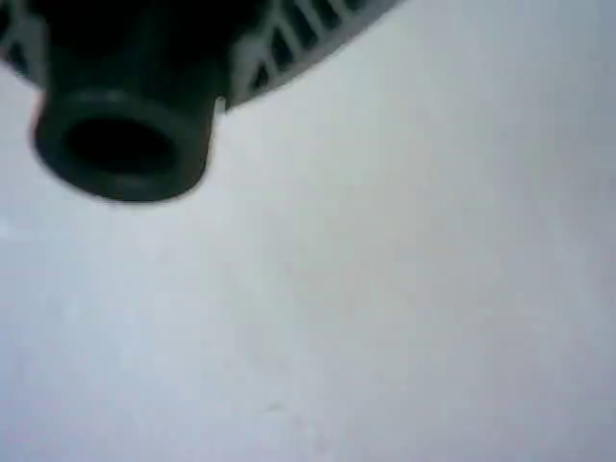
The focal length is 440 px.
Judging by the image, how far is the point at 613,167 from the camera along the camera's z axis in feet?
0.679

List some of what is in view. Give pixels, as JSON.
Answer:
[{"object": "black sleeve", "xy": [120, 144]}]

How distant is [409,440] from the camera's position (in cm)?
23.9
